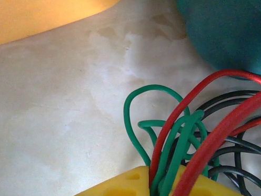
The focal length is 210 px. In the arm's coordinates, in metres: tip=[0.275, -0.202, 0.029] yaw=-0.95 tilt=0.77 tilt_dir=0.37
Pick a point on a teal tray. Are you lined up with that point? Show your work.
Teal tray: pixel (254, 21)
Where the gripper would land, going straight down: (150, 175)
Offset right in the image ≈ 0.025 m
Offset up in the image ≈ 0.056 m
Image right, in the arm's axes = (cos(yaw), sin(yaw)) = (cos(-0.95), sin(-0.95)) = (0.582, -0.813)
Image up, in the arm's axes = (-sin(yaw), cos(yaw)) = (0.813, 0.582)
Move = offset right × image right + offset up × image up = 0.025 × (0.582, -0.813) + 0.056 × (0.813, 0.582) = (0.060, 0.012) m
New position = tip + move = (0.275, -0.202) + (0.060, 0.012) = (0.335, -0.190) m
Distance to move = √(0.060² + 0.012²) = 0.061 m
Lined up (within 0.02 m)? 0.061 ≥ 0.02, so no
